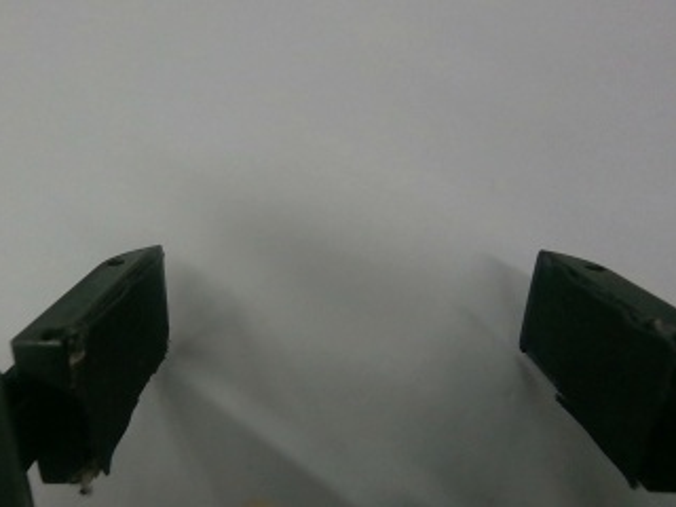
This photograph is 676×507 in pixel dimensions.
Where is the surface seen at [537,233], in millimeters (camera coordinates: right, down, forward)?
(56, -6, 136)

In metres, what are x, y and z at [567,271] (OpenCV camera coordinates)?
(0.041, 0.003, 0.087)

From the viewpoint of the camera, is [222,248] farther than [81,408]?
Yes

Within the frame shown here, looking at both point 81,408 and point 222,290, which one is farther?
point 222,290

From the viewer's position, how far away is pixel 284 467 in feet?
0.334

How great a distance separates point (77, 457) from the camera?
0.062m

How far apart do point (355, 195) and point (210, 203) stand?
0.139ft

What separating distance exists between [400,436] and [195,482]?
0.047 m

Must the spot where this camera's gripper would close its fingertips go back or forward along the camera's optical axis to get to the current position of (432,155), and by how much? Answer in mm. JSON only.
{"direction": "forward", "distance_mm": 32}

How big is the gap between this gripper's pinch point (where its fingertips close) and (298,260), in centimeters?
1.6

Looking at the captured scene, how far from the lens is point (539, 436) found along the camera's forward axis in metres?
0.110

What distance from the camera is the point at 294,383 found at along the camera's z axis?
11.0 centimetres

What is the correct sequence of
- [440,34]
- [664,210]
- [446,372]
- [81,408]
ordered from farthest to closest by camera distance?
[440,34] → [664,210] → [446,372] → [81,408]

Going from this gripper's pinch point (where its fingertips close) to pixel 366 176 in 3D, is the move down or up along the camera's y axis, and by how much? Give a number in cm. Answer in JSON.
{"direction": "up", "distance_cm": 3.0}

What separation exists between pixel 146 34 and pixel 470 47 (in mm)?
117

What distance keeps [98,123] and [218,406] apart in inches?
3.83

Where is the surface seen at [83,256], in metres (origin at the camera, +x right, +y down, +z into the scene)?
(-0.069, 0.001, 0.119)

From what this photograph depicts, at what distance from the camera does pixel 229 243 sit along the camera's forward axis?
12.5 cm

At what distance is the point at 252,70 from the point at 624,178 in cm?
12.3

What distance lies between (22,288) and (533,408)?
132 millimetres

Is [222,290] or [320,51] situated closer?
[222,290]

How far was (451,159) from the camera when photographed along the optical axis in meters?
0.145

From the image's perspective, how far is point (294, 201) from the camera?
133 millimetres

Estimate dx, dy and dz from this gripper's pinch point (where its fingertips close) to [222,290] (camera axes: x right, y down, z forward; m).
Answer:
(-0.030, 0.003, 0.006)

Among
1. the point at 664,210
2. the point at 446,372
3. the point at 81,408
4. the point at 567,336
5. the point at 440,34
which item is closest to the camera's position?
the point at 81,408

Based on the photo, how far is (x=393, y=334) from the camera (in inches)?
4.65

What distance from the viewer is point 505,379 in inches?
4.55
